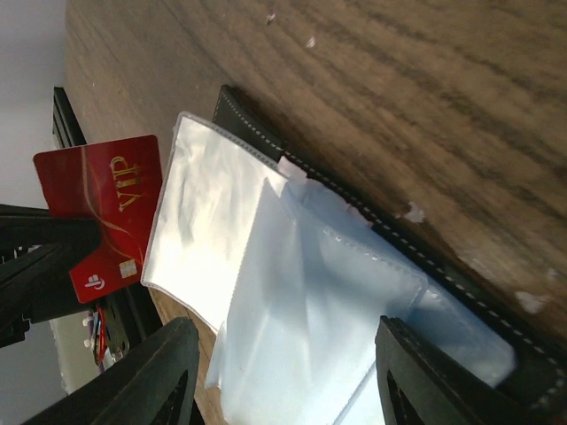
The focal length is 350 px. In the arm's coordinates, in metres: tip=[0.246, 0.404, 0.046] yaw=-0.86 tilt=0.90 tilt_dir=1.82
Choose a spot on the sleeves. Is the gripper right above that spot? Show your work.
Sleeves: at (283, 301)
Where the gripper would land: (327, 321)
Gap right in the image ≈ -0.016 m
Gap up in the image ≈ 0.003 m
Image right, in the arm's axes = (cos(yaw), sin(yaw)) = (cos(-0.86), sin(-0.86)) = (0.652, -0.758)
Image up, in the arm's axes = (-sin(yaw), cos(yaw)) = (0.758, 0.652)
Move = gap right · image right + gap up · image up = -0.016 · (0.652, -0.758) + 0.003 · (0.758, 0.652) = (-0.008, 0.014) m
Target = tip + move = (0.246, 0.404) + (-0.008, 0.014) = (0.238, 0.418) m
Length of the move = √((-0.008)² + 0.014²) = 0.016 m
Lined up (within 0.02 m)? 0.016 < 0.02, so yes
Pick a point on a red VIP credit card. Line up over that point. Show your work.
Red VIP credit card: at (102, 212)
Where the gripper would land: (327, 321)
Gap right in the image ≈ -0.118 m
Gap up in the image ≈ 0.028 m
Image right, in the arm's axes = (cos(yaw), sin(yaw)) = (cos(-0.86), sin(-0.86)) = (0.652, -0.758)
Image up, in the arm's axes = (-sin(yaw), cos(yaw)) = (0.758, 0.652)
Move = gap right · image right + gap up · image up = -0.118 · (0.652, -0.758) + 0.028 · (0.758, 0.652) = (-0.056, 0.108) m
Target = tip + move = (0.246, 0.404) + (-0.056, 0.108) = (0.190, 0.512) m
Length of the move = √((-0.056)² + 0.108²) = 0.122 m
Already lined up (within 0.02 m)? 0.122 ≥ 0.02, so no
